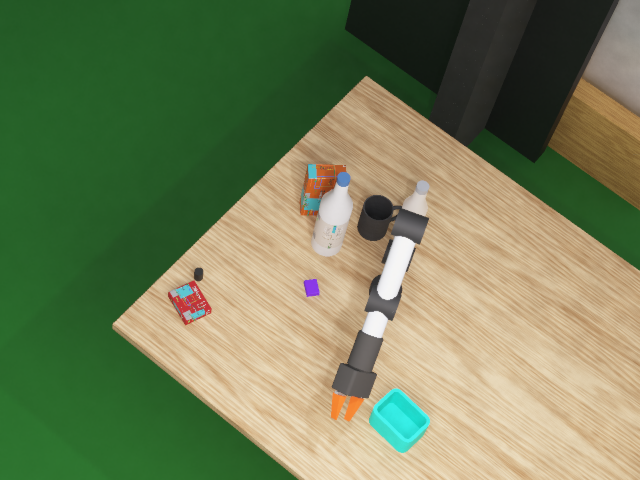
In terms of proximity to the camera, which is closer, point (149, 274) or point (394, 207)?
point (394, 207)

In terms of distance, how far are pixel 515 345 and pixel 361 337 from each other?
1.840 feet

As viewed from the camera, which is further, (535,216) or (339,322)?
(535,216)

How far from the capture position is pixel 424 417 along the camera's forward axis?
302.9 centimetres

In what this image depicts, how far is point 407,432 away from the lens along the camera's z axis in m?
3.07

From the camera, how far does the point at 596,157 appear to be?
4.46 metres

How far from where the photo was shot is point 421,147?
3.47m

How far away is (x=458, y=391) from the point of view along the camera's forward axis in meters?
3.14

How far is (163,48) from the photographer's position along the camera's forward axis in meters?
4.58

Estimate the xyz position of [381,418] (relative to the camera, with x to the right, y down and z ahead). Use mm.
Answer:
(138, 400, 3012)

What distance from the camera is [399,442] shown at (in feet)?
9.88

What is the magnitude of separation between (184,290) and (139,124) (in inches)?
54.67

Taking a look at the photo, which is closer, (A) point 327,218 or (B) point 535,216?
(A) point 327,218

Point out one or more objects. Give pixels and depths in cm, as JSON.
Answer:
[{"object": "bin", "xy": [399, 420], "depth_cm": 308.5}, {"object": "box", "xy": [317, 186], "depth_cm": 321.0}]

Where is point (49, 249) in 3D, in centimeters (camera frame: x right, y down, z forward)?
(-83.5, 2.9, 415.1)

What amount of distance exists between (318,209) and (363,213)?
12.2 centimetres

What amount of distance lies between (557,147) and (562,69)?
1.555ft

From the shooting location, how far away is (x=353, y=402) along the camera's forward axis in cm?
286.0
